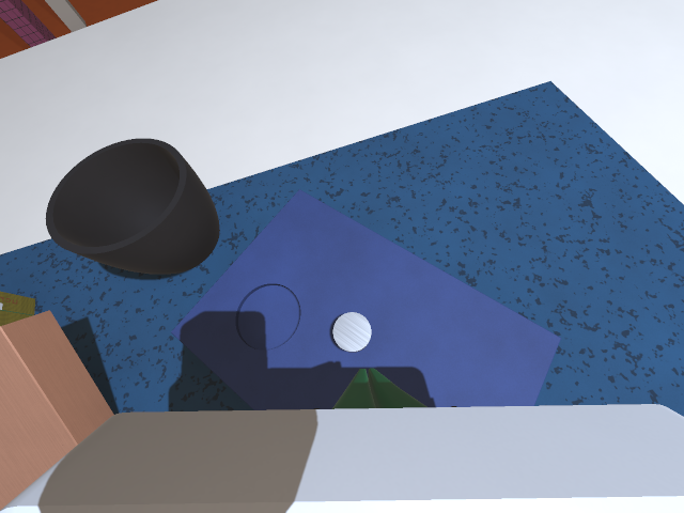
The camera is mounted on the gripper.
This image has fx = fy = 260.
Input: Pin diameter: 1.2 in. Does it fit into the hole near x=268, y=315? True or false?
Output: true
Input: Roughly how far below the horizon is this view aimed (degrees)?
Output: 66°
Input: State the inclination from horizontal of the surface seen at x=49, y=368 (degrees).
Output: 90°
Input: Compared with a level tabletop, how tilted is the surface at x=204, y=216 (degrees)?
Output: 84°
